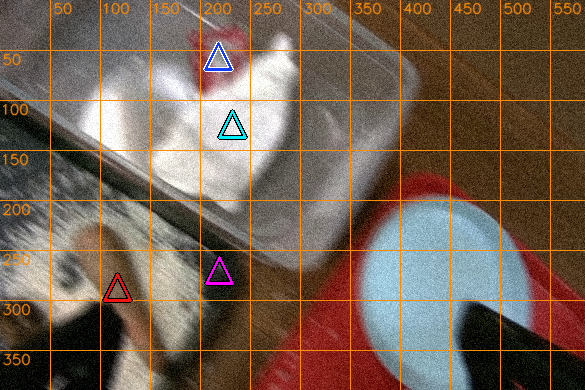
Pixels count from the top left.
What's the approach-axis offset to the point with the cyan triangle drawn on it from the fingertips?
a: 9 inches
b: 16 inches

a

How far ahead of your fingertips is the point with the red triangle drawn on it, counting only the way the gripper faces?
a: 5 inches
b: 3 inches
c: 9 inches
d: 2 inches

a

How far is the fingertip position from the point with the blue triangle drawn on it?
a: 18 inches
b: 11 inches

b

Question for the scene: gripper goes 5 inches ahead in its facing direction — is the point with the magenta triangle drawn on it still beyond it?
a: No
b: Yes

b

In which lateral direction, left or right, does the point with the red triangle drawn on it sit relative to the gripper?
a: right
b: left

b

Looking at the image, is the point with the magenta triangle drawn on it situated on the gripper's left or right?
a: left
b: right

a

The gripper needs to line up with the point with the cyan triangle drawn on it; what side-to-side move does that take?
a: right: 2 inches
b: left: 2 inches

b

